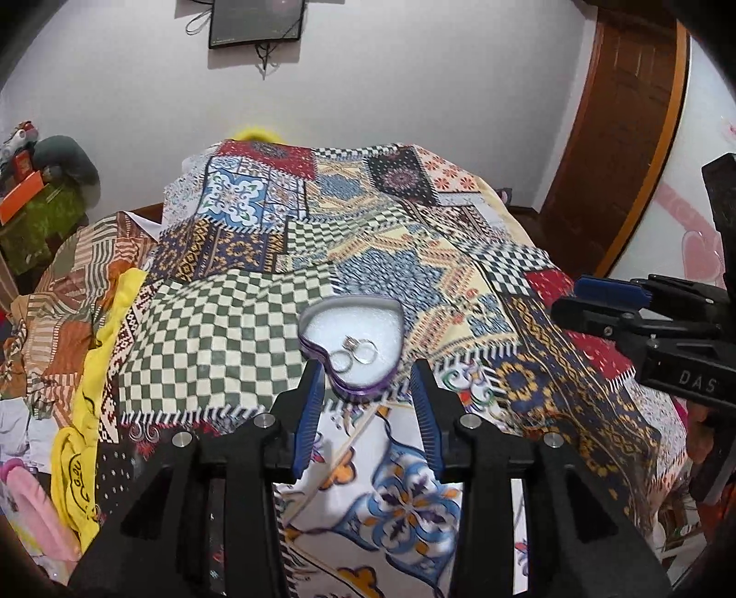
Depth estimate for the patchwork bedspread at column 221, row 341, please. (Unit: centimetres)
24.3
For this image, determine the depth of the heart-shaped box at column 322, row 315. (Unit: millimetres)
264
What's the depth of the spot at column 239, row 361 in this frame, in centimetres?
23.9
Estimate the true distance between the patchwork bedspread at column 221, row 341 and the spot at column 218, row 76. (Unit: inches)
49.4
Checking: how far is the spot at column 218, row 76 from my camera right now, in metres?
0.812
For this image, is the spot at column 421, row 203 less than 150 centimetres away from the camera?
Yes.
